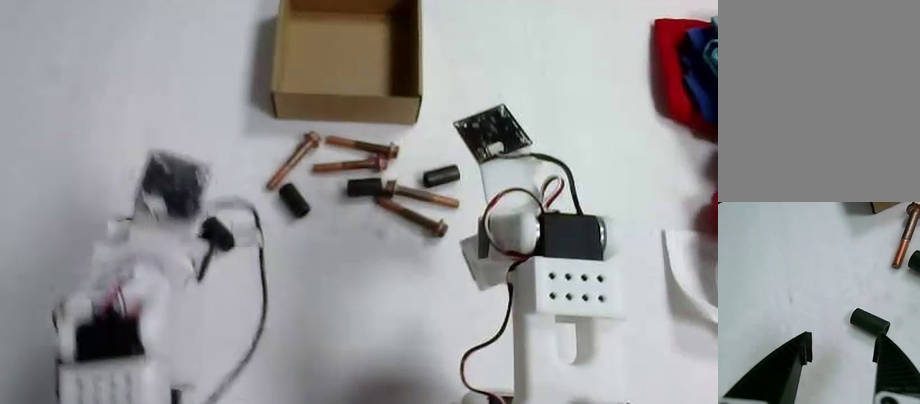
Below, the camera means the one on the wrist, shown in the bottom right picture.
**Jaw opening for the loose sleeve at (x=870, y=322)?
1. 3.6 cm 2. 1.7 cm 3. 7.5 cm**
2.

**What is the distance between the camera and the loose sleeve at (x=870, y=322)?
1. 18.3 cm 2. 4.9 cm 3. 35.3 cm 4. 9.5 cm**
1.

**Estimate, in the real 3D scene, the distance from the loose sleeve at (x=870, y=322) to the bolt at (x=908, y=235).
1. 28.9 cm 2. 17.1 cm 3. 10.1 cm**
3.

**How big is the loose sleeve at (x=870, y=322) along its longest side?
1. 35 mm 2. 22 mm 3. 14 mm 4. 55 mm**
1.

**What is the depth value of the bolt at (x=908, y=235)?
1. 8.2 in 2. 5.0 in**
1.

